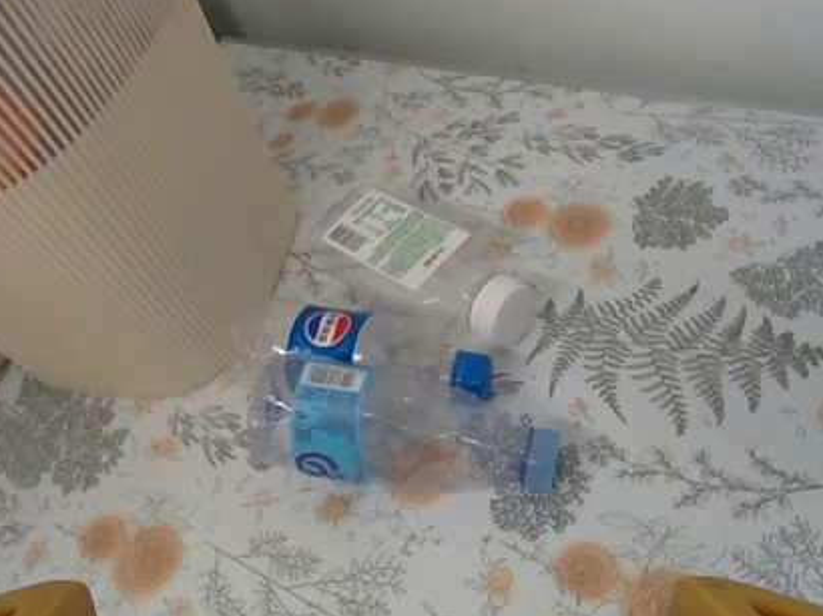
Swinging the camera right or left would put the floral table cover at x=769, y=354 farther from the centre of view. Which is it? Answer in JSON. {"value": "left"}
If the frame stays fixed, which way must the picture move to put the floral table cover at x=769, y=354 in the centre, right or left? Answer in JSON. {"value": "left"}
